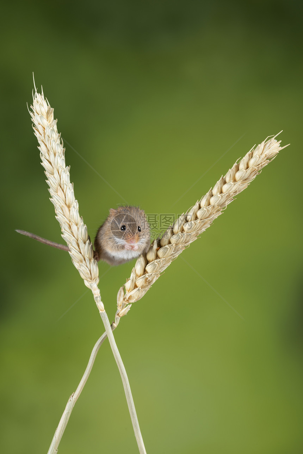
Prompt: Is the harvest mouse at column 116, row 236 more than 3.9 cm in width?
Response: No.

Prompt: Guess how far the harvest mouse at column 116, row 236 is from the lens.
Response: Approximately 18.9 cm.

